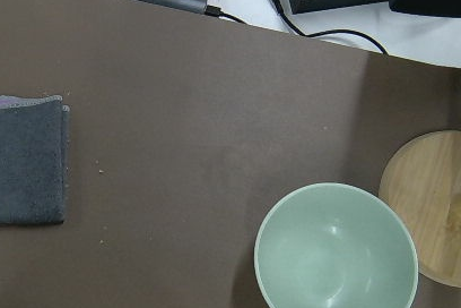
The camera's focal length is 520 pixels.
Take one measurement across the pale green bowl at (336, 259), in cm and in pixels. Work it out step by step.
Actual size ≈ 13.2 cm
Opposite edges: (255, 265), (417, 265)
Size in pixels = 417 - 255 = 162 px
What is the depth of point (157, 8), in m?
0.550
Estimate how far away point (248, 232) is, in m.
0.491
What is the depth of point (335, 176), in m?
0.507
